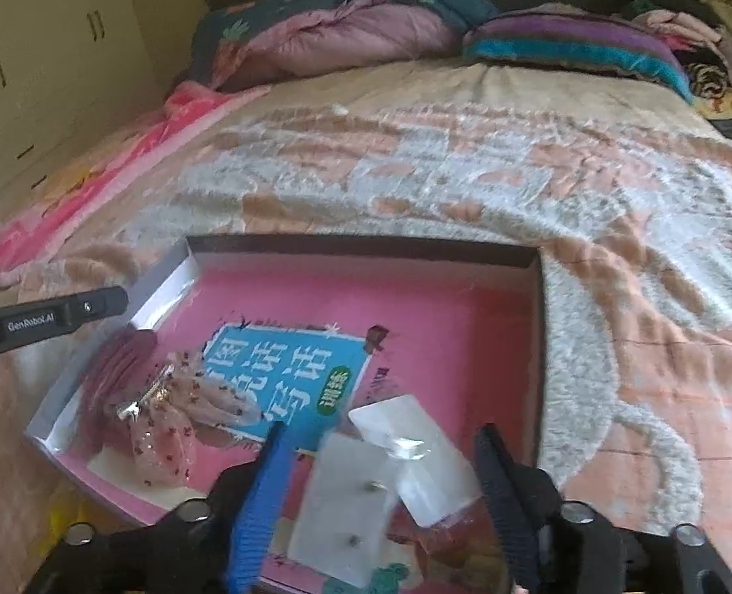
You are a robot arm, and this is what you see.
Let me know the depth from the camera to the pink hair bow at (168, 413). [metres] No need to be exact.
0.21 m
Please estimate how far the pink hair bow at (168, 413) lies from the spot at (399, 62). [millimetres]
1212 mm
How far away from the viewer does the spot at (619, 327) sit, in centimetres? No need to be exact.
23 cm
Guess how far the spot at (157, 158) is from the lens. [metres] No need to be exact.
0.77 m
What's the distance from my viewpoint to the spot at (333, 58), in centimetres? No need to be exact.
111 cm
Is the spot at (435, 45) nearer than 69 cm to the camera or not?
no
